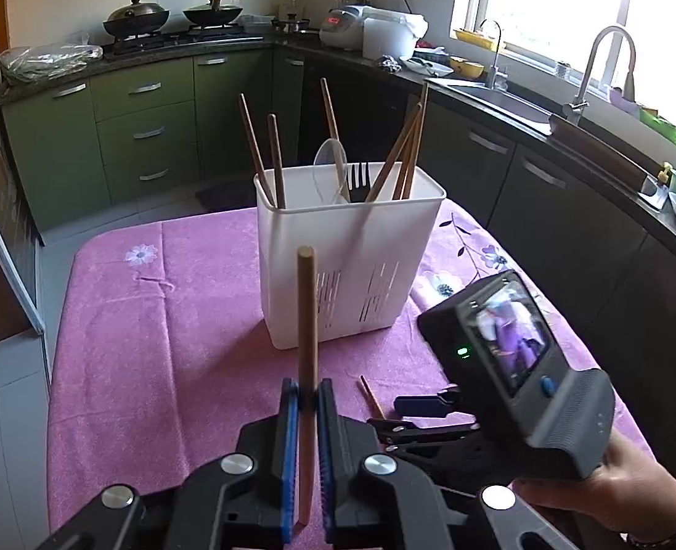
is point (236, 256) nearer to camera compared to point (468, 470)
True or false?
false
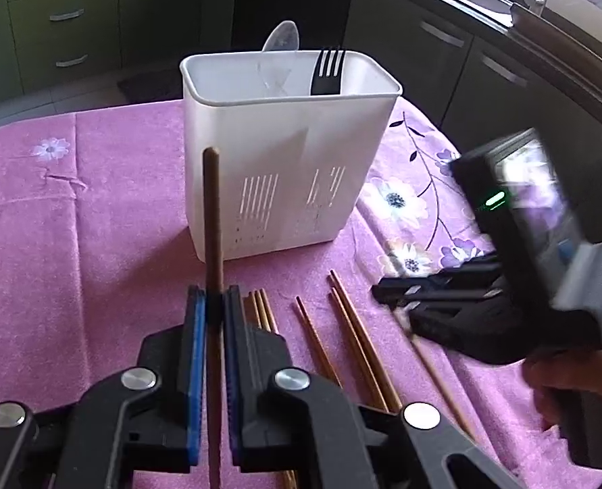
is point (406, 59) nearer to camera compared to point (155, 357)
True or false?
false
